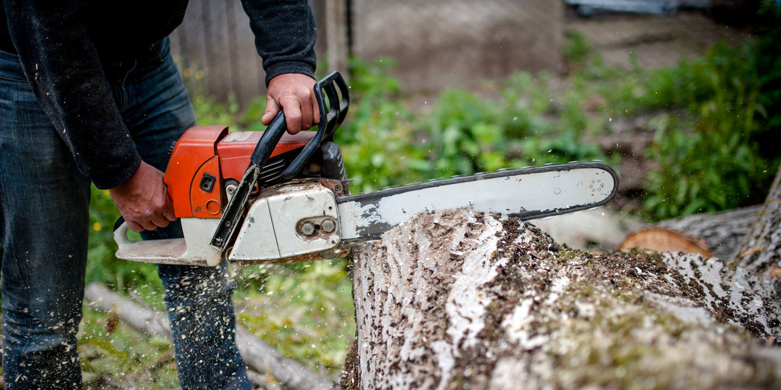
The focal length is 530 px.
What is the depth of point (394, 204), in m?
0.95
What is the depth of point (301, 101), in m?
0.94
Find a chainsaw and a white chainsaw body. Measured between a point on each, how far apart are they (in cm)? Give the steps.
Chainsaw: pixel (317, 196), depth ≈ 91.7 cm
White chainsaw body: pixel (256, 234), depth ≈ 93.0 cm
Gap across the image ≈ 12.7 cm
Depth gap = 93.0 - 91.7 = 1.3 cm
Total distance = sqrt(gap across the image^2 + depth gap^2) = sqrt(12.7^2 + 1.3^2) = 12.8 cm
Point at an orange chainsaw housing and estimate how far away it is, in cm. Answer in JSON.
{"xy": [213, 166], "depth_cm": 92.5}
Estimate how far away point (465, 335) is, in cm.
69.3
